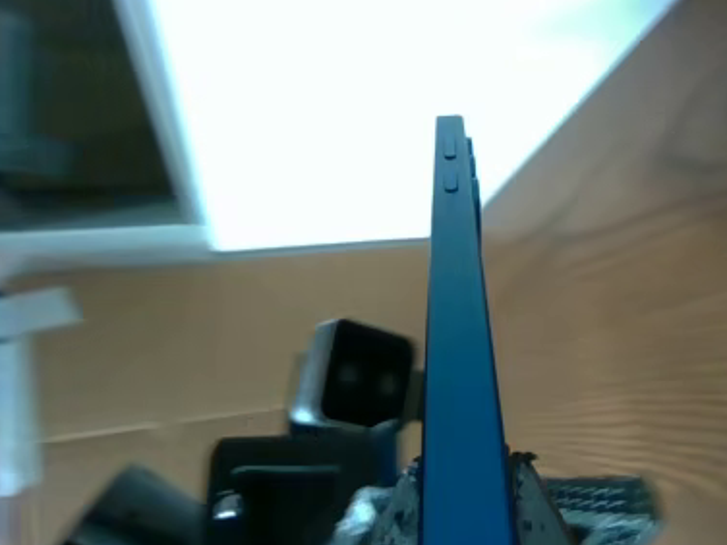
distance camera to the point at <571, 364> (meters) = 0.620
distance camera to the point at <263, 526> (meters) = 0.173
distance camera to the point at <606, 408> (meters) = 0.557
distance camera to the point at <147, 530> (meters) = 0.255
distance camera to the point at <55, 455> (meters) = 0.819
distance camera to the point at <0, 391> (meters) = 0.825
